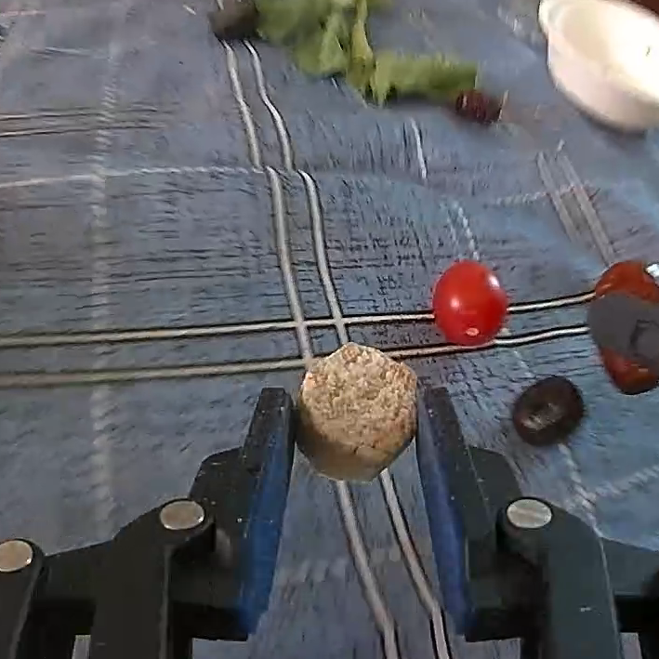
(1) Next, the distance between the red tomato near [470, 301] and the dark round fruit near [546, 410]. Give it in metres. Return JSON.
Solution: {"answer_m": 0.047}
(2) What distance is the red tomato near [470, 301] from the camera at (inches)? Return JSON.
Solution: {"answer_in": 7.9}
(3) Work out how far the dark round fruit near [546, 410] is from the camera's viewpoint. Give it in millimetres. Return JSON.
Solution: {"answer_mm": 180}
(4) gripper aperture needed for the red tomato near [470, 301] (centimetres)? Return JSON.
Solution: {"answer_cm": 2.8}
